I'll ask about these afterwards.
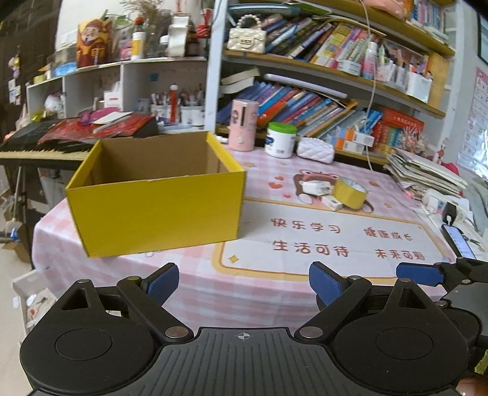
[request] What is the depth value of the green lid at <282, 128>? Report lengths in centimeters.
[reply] 67.6 cm
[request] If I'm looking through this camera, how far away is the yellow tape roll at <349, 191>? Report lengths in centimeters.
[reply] 46.8 cm
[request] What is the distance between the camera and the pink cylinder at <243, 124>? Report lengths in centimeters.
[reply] 68.8 cm
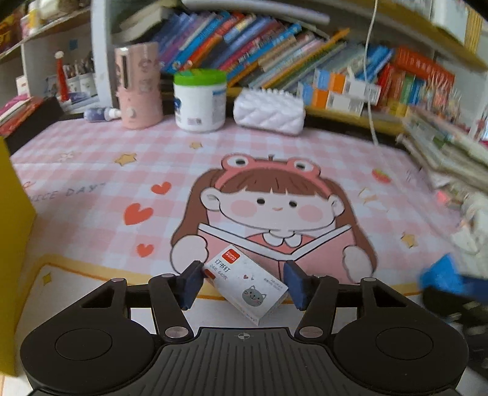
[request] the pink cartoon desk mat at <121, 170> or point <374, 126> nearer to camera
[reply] the pink cartoon desk mat at <121, 170>
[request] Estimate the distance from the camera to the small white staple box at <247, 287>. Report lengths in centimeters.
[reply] 13.2 cm
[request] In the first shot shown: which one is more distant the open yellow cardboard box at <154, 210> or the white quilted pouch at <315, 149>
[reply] the white quilted pouch
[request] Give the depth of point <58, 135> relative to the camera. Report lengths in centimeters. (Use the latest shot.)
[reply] 38.5 cm
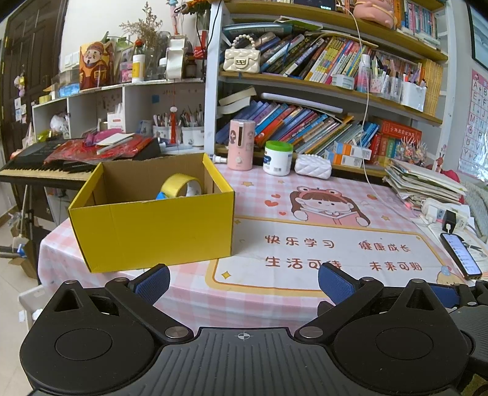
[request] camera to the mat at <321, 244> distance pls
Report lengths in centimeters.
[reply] 42.1 cm
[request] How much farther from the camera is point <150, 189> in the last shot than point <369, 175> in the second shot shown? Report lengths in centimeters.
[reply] 15.6 cm
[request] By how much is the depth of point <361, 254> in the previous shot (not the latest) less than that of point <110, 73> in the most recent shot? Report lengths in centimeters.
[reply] 61.9 cm
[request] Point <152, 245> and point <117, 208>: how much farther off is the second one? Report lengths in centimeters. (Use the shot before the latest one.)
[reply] 3.1 cm
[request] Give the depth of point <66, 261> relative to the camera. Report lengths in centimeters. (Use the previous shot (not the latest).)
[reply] 17.1 cm
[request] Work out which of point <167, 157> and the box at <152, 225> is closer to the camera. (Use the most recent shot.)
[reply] the box at <152, 225>
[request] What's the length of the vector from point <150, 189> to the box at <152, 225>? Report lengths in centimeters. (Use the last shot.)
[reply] 21.5 cm
